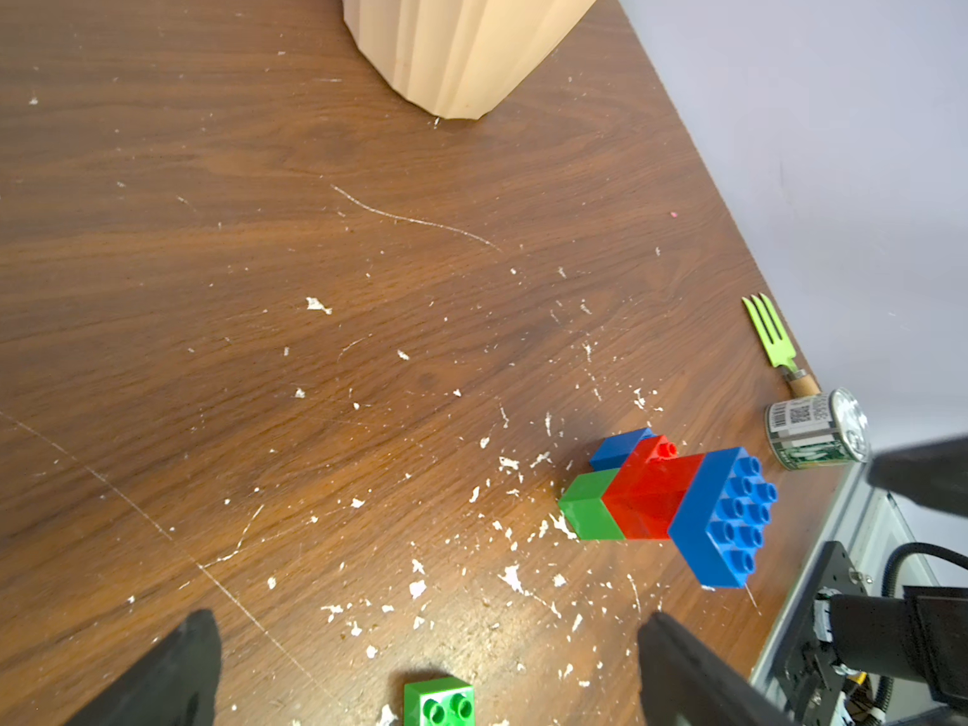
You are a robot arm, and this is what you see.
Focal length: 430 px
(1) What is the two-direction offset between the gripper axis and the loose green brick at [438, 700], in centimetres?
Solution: right: 0.7, down: 14.4
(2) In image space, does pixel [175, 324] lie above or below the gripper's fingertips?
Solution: Above
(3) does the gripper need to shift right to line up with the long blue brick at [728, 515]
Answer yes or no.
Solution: Yes
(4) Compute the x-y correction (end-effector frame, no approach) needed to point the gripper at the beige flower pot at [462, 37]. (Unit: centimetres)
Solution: right: 2.5, up: 14.6
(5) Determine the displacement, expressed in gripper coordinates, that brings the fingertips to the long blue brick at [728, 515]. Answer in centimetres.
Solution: right: 14.6, down: 6.2, forward: 9.1
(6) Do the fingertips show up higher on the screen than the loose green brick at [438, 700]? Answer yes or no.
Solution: Yes
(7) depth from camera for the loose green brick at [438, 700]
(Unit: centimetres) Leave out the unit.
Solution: 21.2
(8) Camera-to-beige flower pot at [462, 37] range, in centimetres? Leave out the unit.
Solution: 28.6
